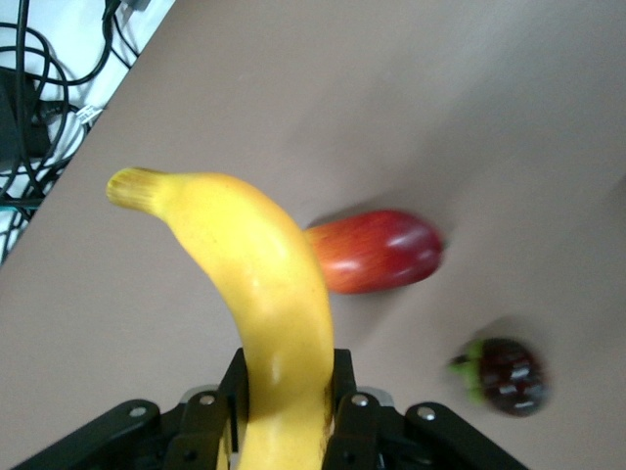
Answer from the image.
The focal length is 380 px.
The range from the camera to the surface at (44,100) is 0.379 m.
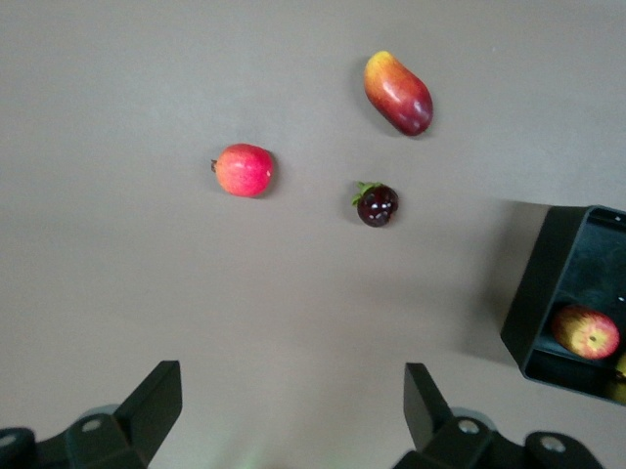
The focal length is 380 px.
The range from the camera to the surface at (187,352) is 0.653 m.
